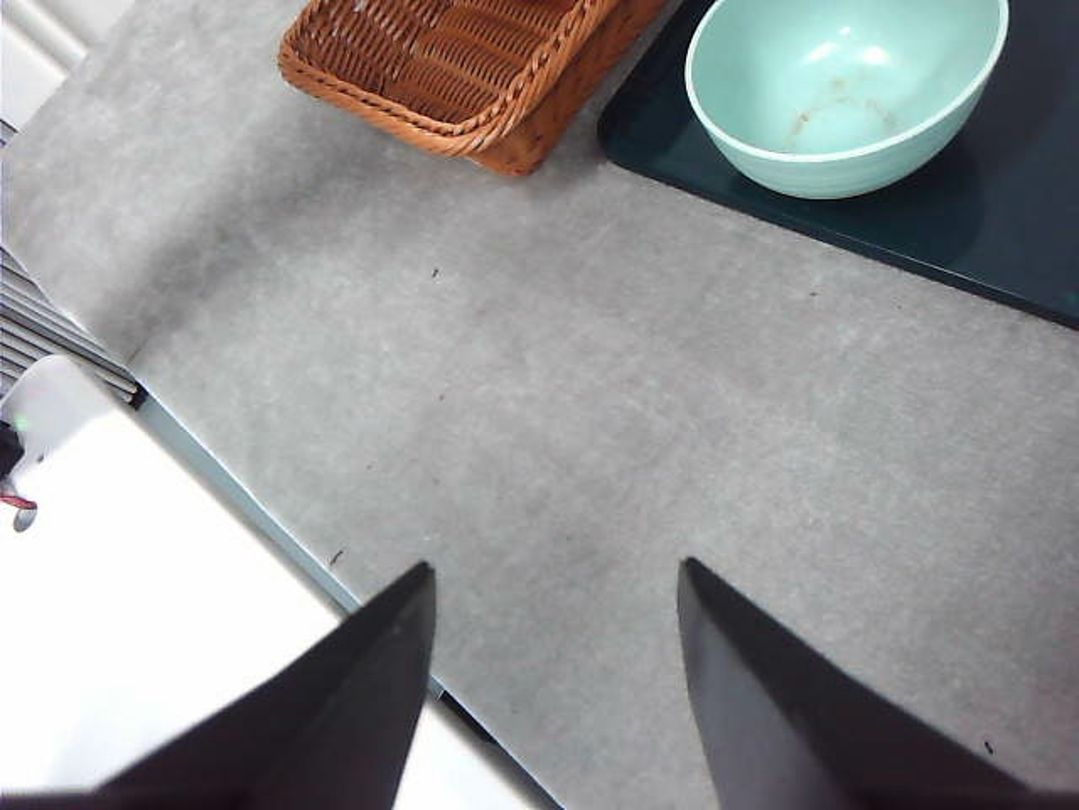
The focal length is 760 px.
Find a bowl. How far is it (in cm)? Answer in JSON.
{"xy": [826, 97], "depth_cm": 35.6}
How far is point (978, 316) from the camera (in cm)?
29.7
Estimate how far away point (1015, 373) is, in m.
0.28
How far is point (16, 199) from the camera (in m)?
0.61
